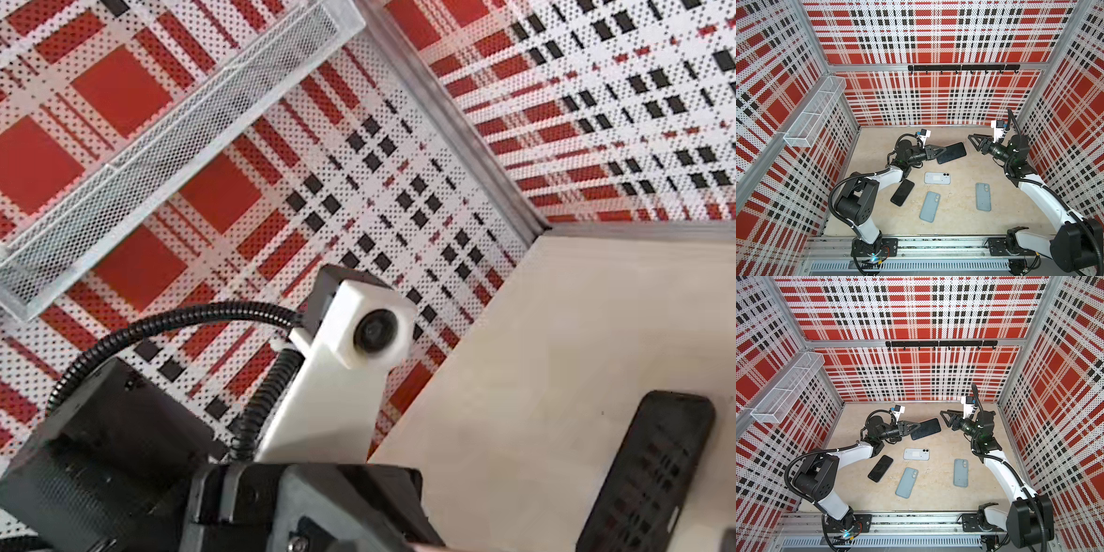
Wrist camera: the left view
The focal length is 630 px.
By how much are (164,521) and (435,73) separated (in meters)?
0.674

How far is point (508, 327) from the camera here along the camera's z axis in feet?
2.611

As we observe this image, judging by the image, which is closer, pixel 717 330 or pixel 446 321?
pixel 717 330

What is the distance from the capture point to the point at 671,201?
0.709m

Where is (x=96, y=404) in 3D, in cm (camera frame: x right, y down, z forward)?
(-11.1, 5.0, 31.9)

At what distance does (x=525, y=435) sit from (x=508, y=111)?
39.3cm

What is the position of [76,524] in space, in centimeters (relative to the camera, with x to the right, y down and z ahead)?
(-11.8, 9.8, 32.4)

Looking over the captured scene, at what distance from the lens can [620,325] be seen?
63.6 cm

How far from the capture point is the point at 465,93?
2.790ft

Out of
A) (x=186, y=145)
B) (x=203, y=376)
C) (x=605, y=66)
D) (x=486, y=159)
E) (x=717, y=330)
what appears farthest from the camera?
(x=486, y=159)

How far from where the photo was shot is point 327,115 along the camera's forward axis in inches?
33.65

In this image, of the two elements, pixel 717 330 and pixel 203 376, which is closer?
pixel 717 330

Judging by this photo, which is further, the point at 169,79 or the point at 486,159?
the point at 486,159

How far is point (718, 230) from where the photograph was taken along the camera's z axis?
633mm

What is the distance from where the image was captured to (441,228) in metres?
0.927

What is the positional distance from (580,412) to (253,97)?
0.477 metres

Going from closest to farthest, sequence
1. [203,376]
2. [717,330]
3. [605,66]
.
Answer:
[717,330] → [605,66] → [203,376]

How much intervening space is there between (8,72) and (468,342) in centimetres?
57.4

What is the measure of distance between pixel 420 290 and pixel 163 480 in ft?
2.038

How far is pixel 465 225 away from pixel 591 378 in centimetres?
37.2

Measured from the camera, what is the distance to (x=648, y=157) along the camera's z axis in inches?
26.85

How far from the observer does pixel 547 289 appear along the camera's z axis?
793 mm

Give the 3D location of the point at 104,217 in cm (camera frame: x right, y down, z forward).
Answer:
(-25.7, -6.1, 74.0)
